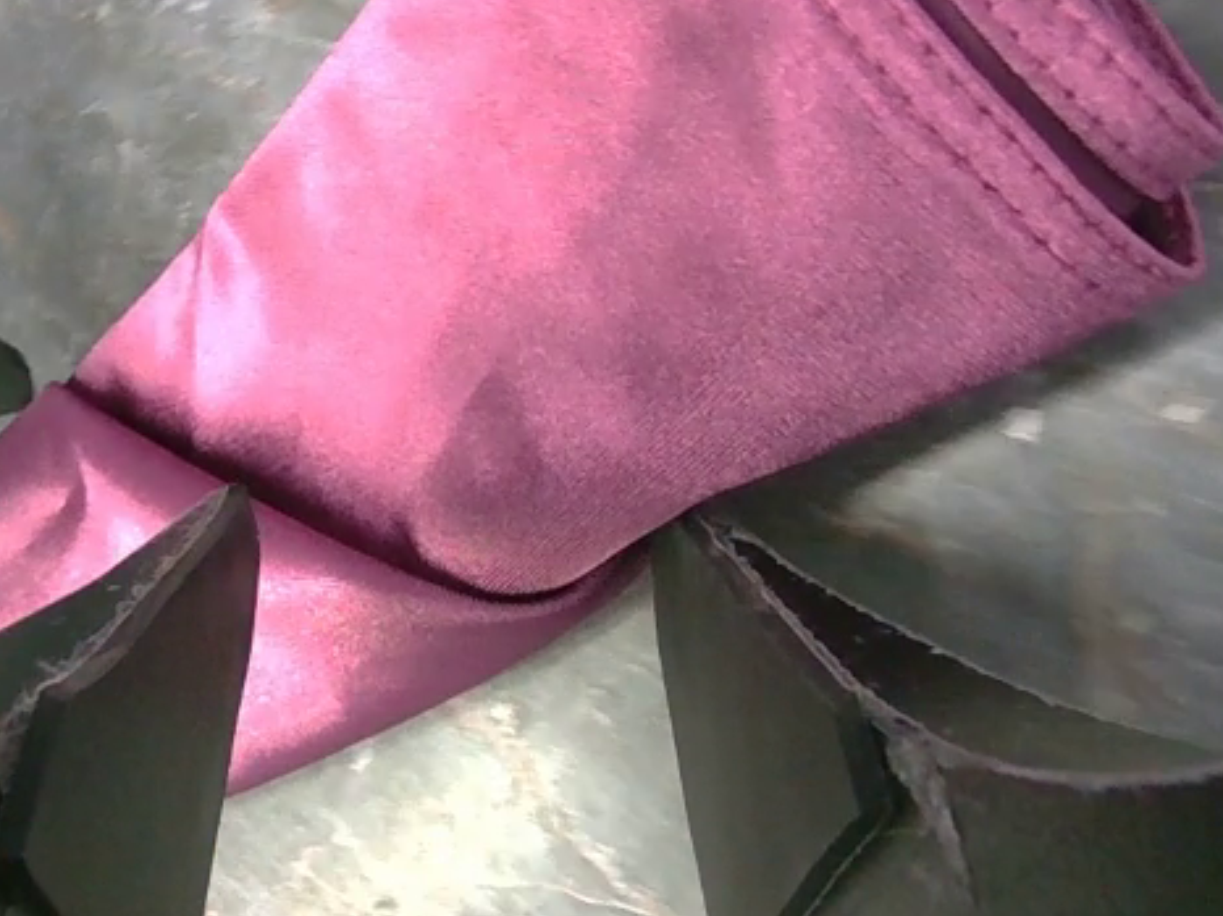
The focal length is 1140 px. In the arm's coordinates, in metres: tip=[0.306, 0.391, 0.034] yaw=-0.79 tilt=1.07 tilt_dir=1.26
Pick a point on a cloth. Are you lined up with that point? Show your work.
Cloth: pixel (744, 137)
Spot straight below the gripper: (474, 509)
Error right in the picture ≈ 0.041 m
Error up in the picture ≈ 0.044 m
Picture right, in the arm's axes = (cos(yaw), sin(yaw)) = (cos(-0.79), sin(-0.79)) = (0.704, -0.710)
Picture up, in the arm's axes = (-sin(yaw), cos(yaw)) = (0.710, 0.704)
Move = error right × picture right + error up × picture up = 0.041 × (0.704, -0.710) + 0.044 × (0.710, 0.704) = (0.060, 0.002) m
New position = tip + move = (0.306, 0.391) + (0.060, 0.002) = (0.366, 0.393) m
Length of the move = √(0.060² + 0.002²) = 0.060 m
Lined up (within 0.02 m)? 0.060 ≥ 0.02, so no
